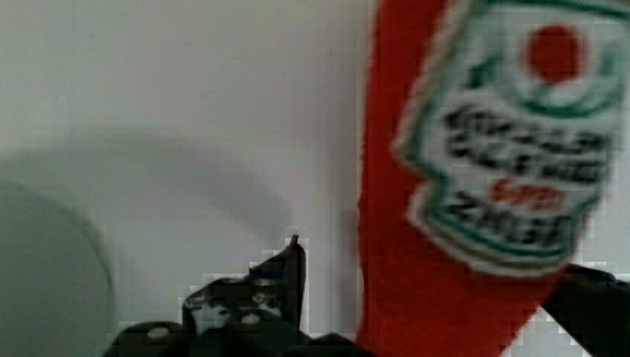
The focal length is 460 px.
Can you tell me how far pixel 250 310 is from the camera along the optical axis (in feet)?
0.340

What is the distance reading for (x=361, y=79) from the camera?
0.188 metres

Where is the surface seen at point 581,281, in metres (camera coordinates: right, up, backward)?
(0.077, -0.032, -0.137)

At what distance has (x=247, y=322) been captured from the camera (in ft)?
0.324

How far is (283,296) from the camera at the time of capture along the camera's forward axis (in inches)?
4.51

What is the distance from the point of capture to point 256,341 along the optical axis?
3.64 inches

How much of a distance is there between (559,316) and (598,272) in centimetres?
2.1

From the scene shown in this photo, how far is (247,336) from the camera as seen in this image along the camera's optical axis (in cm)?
9.4

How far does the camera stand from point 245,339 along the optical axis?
0.306ft

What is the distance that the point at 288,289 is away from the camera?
11.9 cm

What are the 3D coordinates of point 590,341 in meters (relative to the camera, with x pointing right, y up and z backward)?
(0.077, -0.048, -0.131)

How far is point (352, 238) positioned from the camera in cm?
18.4

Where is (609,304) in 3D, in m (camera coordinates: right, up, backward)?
(0.077, -0.035, -0.123)
